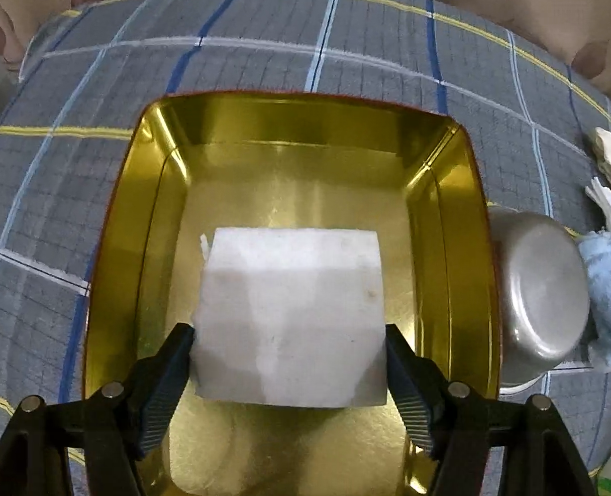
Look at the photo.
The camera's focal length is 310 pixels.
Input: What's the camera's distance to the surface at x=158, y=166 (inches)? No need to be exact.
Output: 6 in
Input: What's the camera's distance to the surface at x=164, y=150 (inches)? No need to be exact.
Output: 6 in
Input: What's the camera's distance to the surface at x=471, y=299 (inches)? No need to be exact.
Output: 5 in
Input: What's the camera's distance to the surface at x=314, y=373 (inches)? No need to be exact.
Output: 4 in
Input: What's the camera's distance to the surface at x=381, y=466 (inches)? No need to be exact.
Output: 5 in
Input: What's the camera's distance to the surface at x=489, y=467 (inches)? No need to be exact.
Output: 5 in
